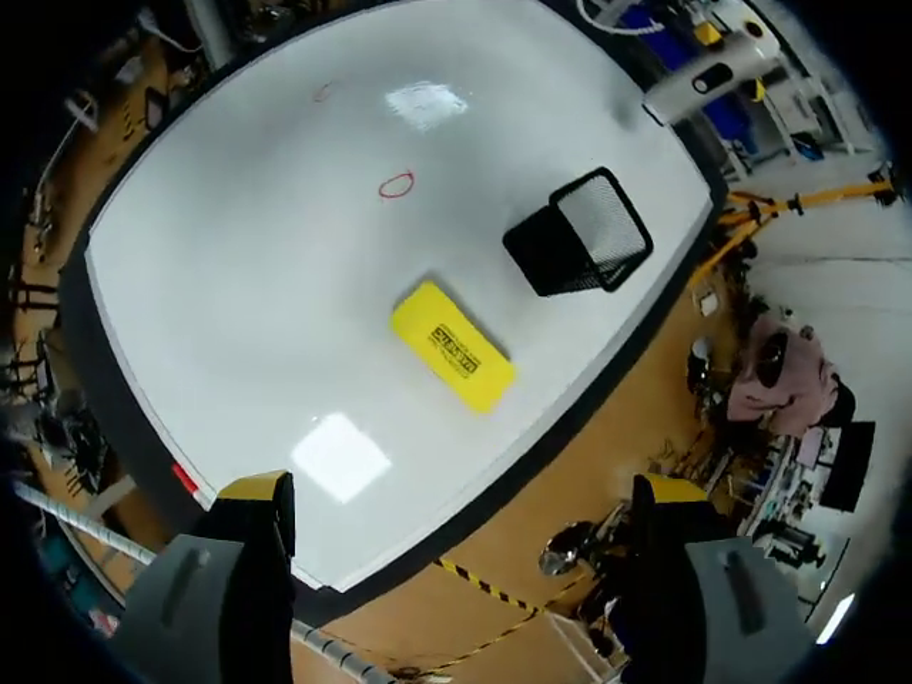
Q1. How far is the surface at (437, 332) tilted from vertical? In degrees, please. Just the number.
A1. 86

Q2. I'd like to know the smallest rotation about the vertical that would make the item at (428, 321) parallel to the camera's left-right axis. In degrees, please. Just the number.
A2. 46

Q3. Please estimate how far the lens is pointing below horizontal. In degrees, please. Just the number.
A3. 77

